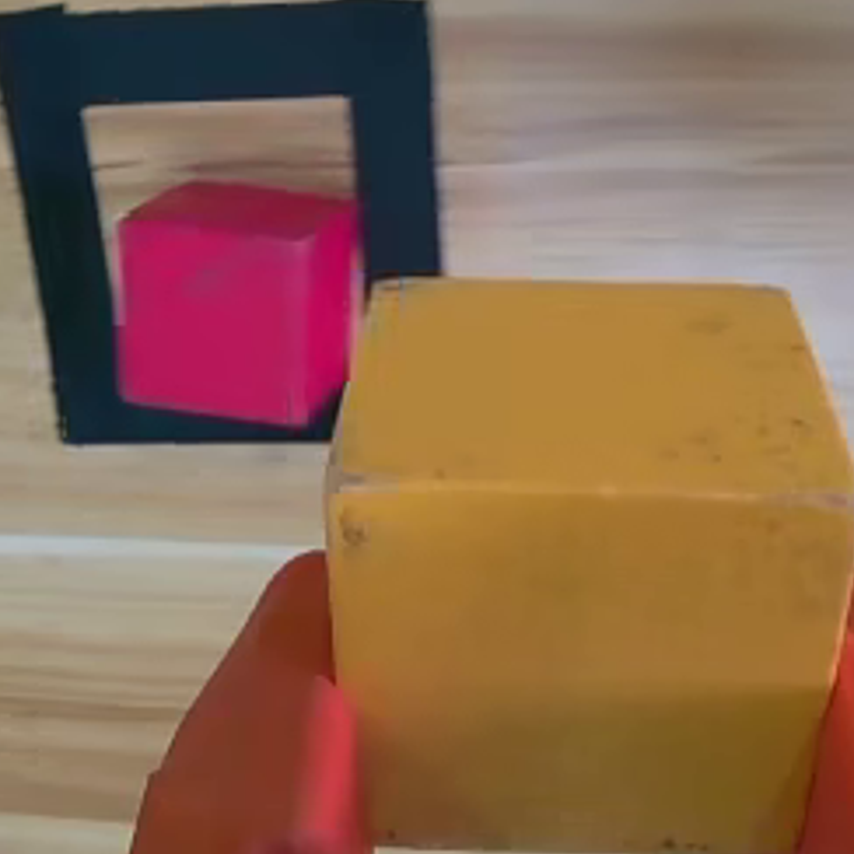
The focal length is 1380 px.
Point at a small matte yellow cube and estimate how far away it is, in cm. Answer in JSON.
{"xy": [593, 491], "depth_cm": 10.9}
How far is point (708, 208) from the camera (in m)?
0.298
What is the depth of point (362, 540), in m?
0.112
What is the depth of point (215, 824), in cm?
10.3
